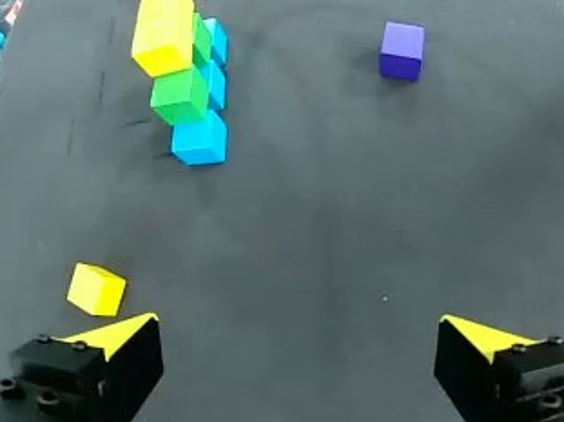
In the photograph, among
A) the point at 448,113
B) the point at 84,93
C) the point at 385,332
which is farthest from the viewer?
the point at 84,93

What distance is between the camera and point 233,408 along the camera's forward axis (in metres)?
0.241

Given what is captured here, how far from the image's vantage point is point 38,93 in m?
0.355

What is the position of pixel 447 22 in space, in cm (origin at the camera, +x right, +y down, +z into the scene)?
(13.8, -15.6, 27.0)

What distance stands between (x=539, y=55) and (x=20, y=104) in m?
0.536

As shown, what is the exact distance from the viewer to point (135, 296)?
0.275 m

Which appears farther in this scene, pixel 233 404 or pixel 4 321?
pixel 4 321

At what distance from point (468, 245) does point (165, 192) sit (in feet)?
0.736

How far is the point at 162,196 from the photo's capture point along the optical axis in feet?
0.945

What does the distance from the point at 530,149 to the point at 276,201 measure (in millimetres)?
192

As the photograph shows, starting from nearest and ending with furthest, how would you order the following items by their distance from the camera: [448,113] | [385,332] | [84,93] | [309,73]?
[385,332] < [448,113] < [309,73] < [84,93]

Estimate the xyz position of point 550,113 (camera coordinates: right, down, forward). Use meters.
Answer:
(0.208, -0.072, 0.236)

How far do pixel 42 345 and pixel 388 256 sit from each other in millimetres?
211

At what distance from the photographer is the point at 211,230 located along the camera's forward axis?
27.3 cm

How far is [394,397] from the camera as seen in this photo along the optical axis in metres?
0.221

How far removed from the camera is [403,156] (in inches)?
10.03

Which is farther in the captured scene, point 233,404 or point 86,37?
point 86,37

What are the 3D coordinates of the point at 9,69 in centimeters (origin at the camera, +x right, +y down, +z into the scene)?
(-36.2, -17.7, 38.4)

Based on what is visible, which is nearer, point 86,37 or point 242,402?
point 242,402

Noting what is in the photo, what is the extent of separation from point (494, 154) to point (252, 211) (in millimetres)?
178

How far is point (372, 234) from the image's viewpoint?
24.8 cm

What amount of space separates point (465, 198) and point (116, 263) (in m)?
0.265

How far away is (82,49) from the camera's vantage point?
0.353m
